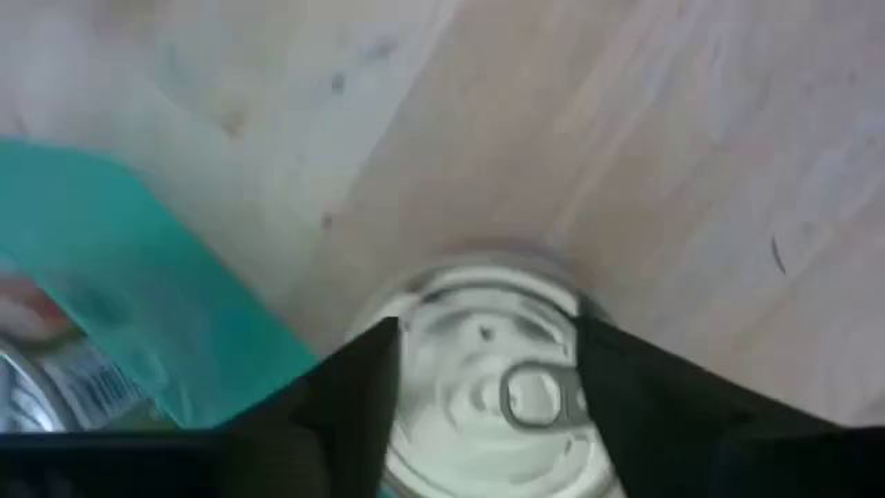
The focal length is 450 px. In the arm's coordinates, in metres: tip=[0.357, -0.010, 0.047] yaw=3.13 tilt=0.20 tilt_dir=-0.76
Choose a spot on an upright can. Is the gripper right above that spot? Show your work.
Upright can: at (487, 388)
Where the gripper would land: (496, 271)
Offset right in the picture ≈ -0.003 m
Offset up in the picture ≈ -0.051 m
Picture right, in the arm's axes = (cos(yaw), sin(yaw)) = (cos(3.13), sin(3.13)) = (-1.000, 0.012)
Picture up, in the arm's axes = (-sin(yaw), cos(yaw)) = (-0.012, -1.000)
Move = offset right × picture right + offset up × picture up = -0.003 × (-1.000, 0.012) + (-0.051) × (-0.012, -1.000) = (0.004, 0.051) m
Target = tip + move = (0.357, -0.010) + (0.004, 0.051) = (0.361, 0.041) m
Distance to move = √(0.004² + 0.051²) = 0.051 m
Lined up (within 0.02 m)? 0.051 ≥ 0.02, so no
